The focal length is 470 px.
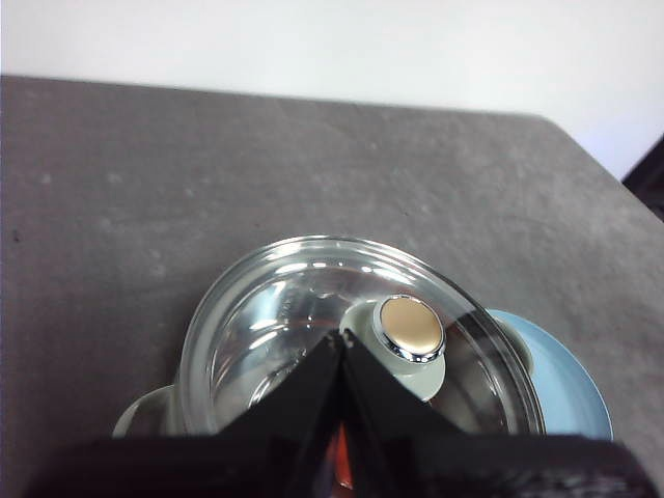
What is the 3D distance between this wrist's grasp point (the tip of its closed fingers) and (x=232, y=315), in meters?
0.207

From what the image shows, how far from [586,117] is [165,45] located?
933mm

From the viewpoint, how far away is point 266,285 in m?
0.345

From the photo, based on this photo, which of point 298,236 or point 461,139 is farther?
point 461,139

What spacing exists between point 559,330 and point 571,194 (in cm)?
36.1

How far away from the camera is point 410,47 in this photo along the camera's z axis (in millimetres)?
806

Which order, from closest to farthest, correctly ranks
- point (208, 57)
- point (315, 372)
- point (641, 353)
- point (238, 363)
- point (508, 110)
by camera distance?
1. point (315, 372)
2. point (238, 363)
3. point (641, 353)
4. point (208, 57)
5. point (508, 110)

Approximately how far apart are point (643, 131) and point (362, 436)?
1.393 meters

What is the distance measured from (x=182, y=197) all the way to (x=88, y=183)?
3.82 inches

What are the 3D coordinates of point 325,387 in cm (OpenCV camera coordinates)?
(-0.3, 2.8, 9.7)

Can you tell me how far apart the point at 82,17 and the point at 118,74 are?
8.6cm

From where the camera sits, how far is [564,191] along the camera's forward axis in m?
0.867

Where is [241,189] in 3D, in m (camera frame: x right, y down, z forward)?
(-0.123, -0.076, 0.589)

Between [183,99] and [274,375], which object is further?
[183,99]

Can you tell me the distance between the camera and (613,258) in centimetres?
75.9

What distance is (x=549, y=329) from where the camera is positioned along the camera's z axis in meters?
0.598

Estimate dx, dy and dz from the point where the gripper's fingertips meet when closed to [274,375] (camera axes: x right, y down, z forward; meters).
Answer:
(-0.049, 0.067, 0.221)

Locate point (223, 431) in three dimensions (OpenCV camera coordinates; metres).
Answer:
(-0.019, 0.030, 0.079)

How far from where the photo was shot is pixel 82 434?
351mm

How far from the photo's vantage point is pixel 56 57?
2.000 ft

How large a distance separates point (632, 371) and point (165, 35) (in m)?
0.747

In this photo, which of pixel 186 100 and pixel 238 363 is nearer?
pixel 238 363

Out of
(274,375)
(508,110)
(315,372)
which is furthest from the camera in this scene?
(508,110)

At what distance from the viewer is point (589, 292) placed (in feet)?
2.225

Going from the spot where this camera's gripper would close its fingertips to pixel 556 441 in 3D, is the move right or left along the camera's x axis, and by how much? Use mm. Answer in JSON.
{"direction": "right", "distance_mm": 26}

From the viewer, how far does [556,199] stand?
0.833m

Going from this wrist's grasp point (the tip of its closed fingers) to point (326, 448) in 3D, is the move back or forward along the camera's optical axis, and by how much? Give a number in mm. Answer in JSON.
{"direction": "back", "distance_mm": 30}
